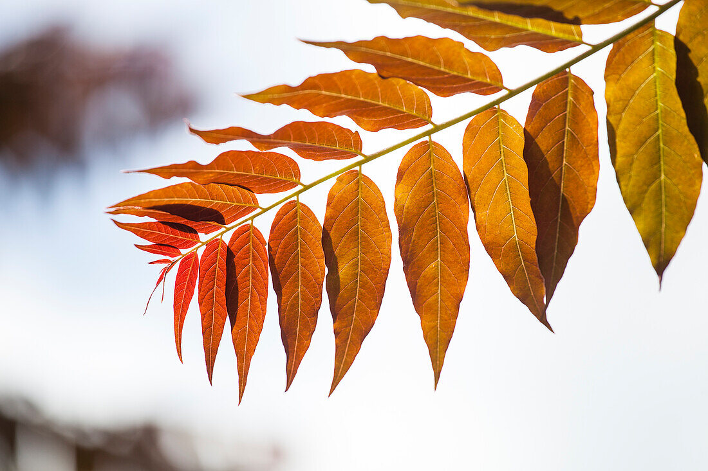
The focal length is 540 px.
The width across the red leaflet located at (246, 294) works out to 1.6 cm.
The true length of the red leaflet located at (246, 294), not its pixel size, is 7.1 cm.
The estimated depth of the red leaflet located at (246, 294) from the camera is 21.4 cm.
